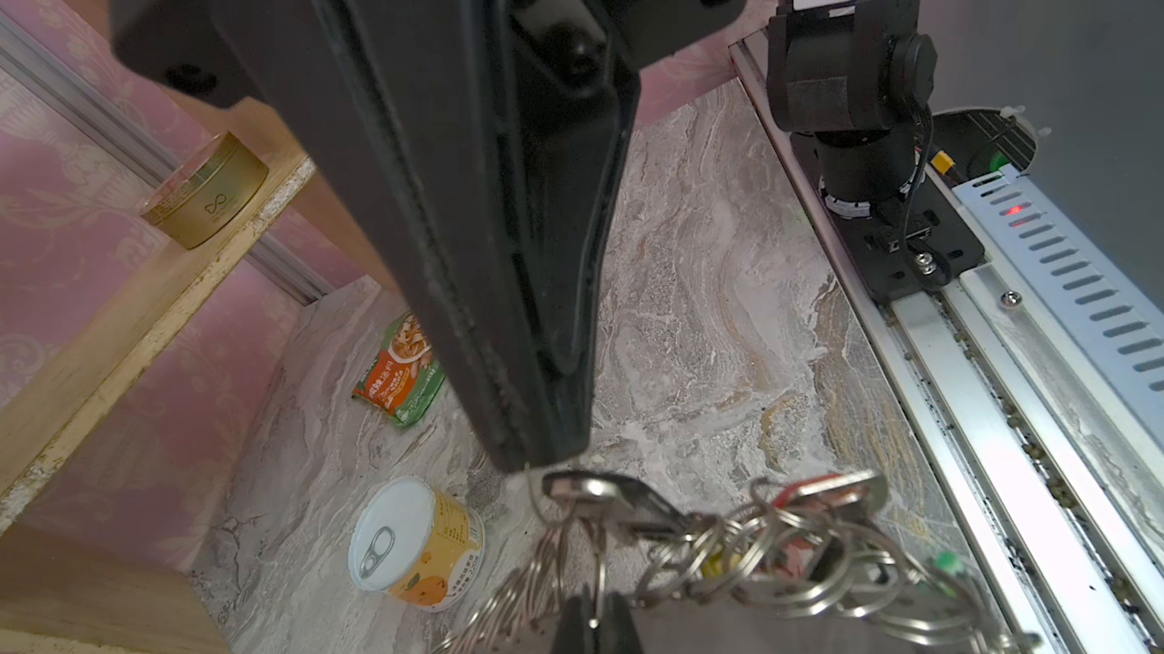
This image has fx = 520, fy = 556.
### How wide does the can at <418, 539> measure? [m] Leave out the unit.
0.095

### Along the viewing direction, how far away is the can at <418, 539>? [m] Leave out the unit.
0.348

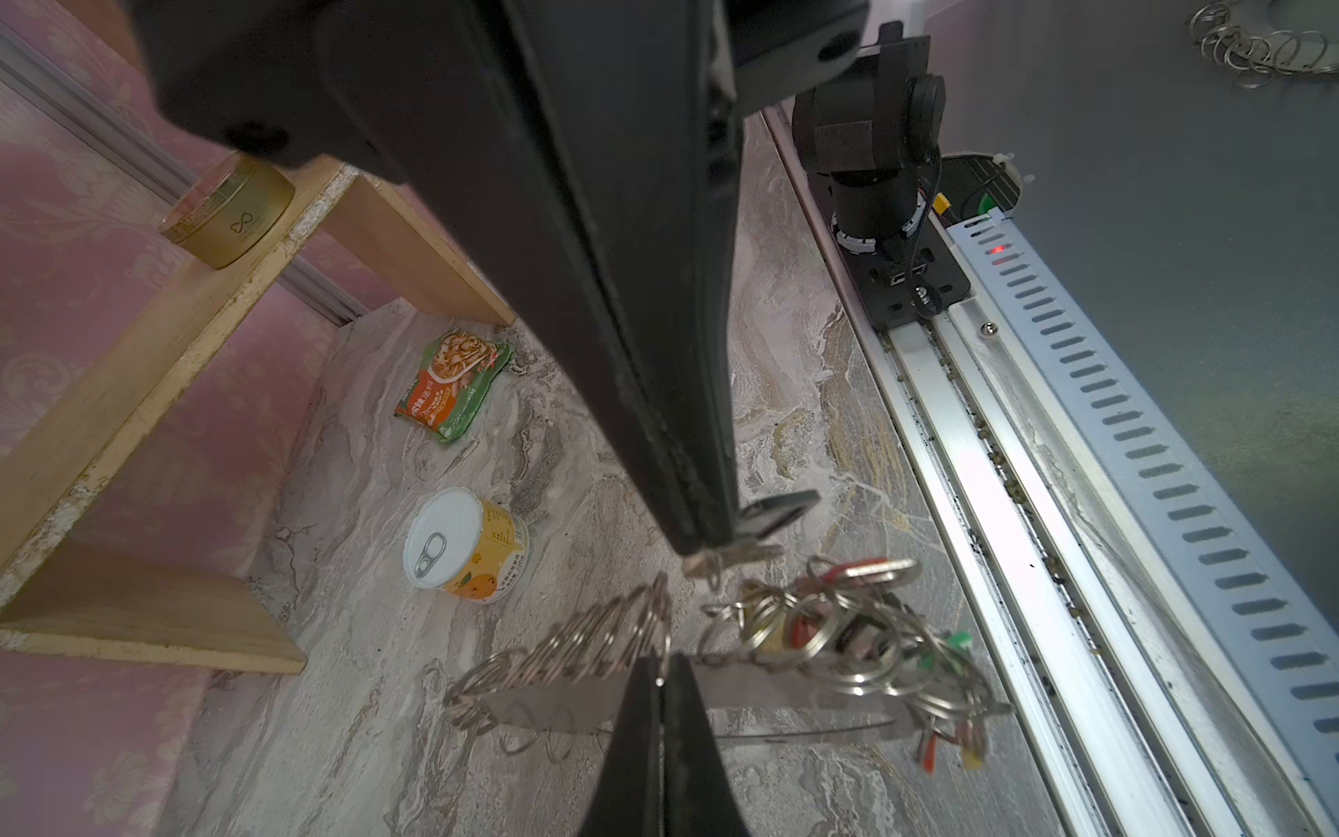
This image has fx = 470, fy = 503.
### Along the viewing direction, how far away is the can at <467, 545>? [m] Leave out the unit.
0.353

